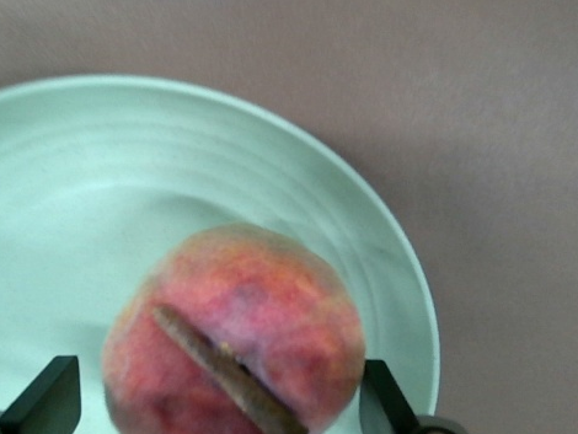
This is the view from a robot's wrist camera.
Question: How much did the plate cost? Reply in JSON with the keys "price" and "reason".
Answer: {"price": null, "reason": "The price can't be told from the photo."}

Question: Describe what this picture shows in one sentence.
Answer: A round red and yellow fruit with a short brown stick-like piece across it sits on a pale green plate on a brownish-grey surface, with dark gripper fingers at the bottom edge.

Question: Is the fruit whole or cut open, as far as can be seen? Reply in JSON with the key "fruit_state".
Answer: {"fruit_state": "whole"}

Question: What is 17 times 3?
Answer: It's 51.

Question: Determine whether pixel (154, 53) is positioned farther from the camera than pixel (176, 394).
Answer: yes

